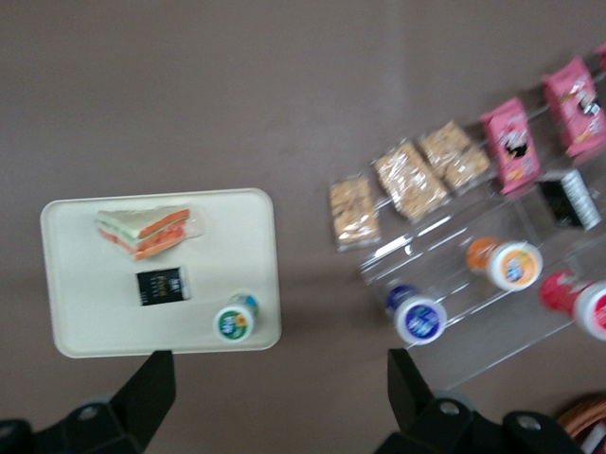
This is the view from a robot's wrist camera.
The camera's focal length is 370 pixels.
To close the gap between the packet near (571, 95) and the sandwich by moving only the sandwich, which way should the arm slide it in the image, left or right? right
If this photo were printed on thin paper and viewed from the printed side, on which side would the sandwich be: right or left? left
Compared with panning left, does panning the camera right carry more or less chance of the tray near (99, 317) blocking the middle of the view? less
